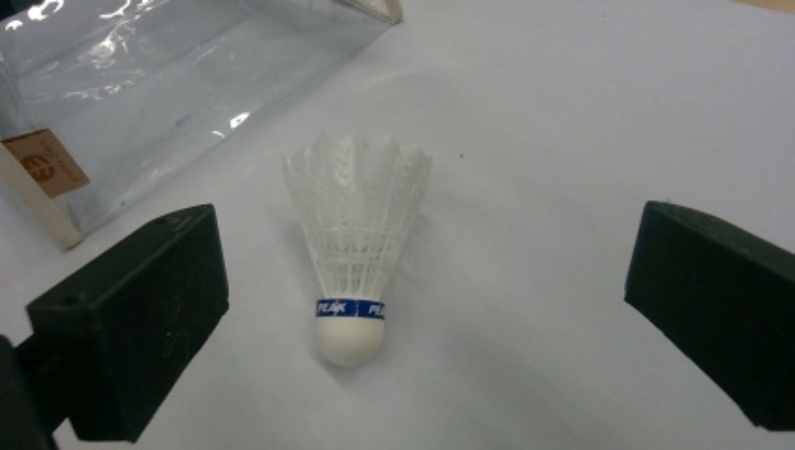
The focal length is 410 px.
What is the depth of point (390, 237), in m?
0.159
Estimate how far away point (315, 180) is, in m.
0.160
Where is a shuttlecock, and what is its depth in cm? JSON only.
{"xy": [351, 254], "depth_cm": 15.3}
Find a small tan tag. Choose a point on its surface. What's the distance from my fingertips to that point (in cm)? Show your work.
Where the fingertips would meet: pixel (429, 248), depth ~ 11.2 cm
Small tan tag: pixel (45, 164), depth ~ 18.1 cm
Ahead = object depth - fingertip depth = 18.1 - 11.2 = 6.9 cm
Right of the fingertips ~ -16.6 cm
Down from the fingertips ~ -3.4 cm
Straight-line distance = sqrt(ahead**2 + right**2 + down**2) = sqrt(6.9**2 + (-16.6)**2 + (-3.4)**2) = 18.3 cm
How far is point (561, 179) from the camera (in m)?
0.194
